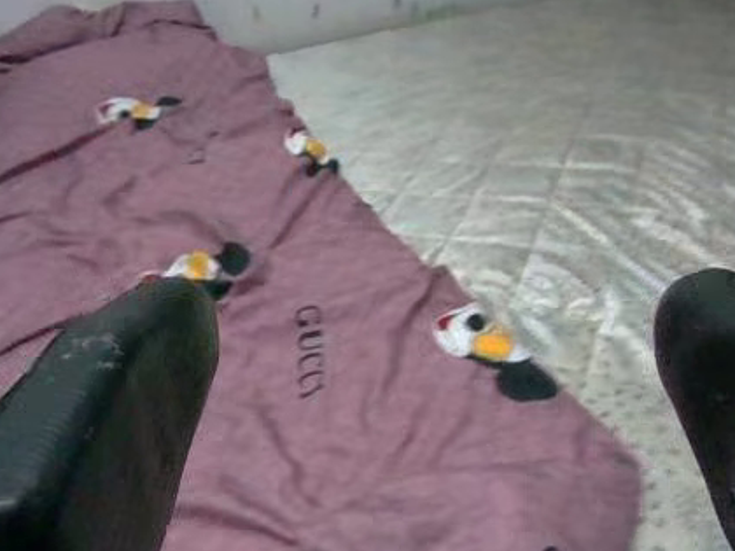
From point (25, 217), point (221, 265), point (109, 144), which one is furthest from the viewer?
point (109, 144)

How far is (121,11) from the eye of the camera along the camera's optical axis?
128.1cm

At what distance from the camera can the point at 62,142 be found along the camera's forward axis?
1.030m

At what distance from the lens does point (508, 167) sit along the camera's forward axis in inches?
37.38

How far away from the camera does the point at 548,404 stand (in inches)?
22.50

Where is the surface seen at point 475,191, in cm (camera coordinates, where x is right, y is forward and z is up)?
(13.7, 90.4, 10.7)

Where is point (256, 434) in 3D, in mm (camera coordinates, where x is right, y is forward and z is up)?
(-86, 561, -124)

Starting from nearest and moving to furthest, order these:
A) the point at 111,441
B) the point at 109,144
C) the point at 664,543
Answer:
the point at 111,441 < the point at 664,543 < the point at 109,144

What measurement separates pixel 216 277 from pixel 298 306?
0.342 ft

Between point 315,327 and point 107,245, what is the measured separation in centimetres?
31.2

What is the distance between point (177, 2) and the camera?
131.6 cm

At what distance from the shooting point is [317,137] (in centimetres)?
108.3

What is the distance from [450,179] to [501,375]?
401 mm

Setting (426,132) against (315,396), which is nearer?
(315,396)

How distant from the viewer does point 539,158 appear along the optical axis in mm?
959

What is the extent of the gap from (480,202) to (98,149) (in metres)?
0.549

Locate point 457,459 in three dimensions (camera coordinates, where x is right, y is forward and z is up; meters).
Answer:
(0.067, 0.527, -0.136)

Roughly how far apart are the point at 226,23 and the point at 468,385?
1.063 m

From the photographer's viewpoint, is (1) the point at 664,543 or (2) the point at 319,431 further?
(2) the point at 319,431

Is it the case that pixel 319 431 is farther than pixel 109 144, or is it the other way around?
pixel 109 144

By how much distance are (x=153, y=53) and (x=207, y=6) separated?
0.214 meters

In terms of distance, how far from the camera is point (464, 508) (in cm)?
41.9

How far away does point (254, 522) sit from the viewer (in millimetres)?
489
